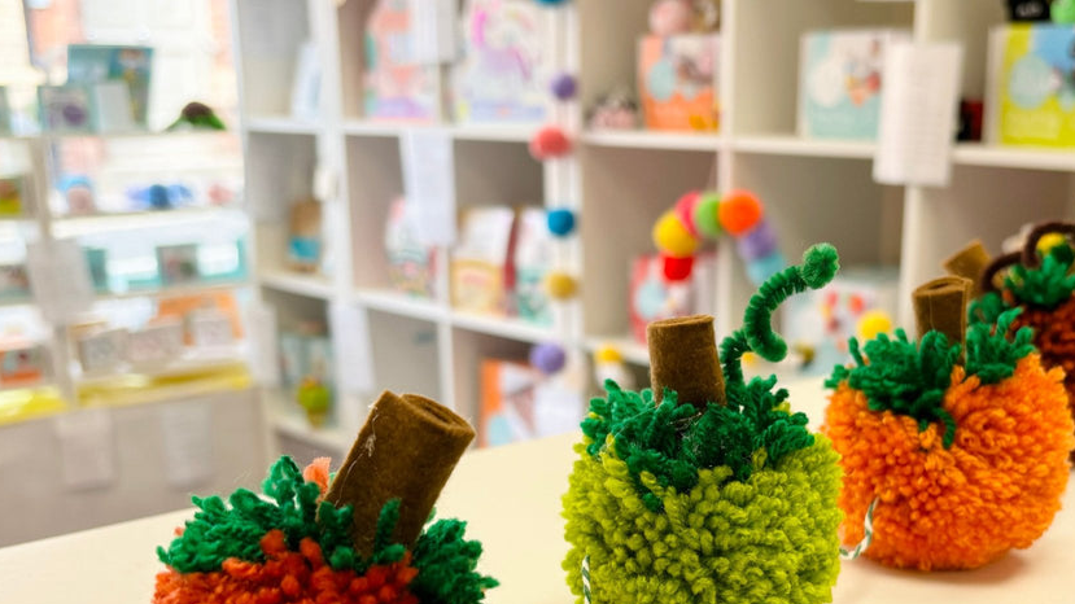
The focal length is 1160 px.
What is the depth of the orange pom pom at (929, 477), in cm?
66.5
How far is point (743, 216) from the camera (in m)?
1.917
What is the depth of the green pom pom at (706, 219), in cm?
196.7
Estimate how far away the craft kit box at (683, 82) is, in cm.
207.4
